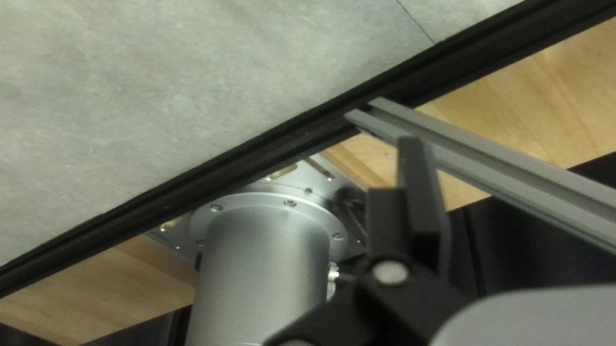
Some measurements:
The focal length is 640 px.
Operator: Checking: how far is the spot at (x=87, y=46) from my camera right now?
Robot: approximately 36 cm
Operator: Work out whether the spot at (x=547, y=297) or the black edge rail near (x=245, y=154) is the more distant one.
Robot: the black edge rail near (x=245, y=154)
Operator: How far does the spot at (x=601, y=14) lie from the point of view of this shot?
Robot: approximately 29 cm
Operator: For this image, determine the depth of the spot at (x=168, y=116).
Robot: approximately 40 cm
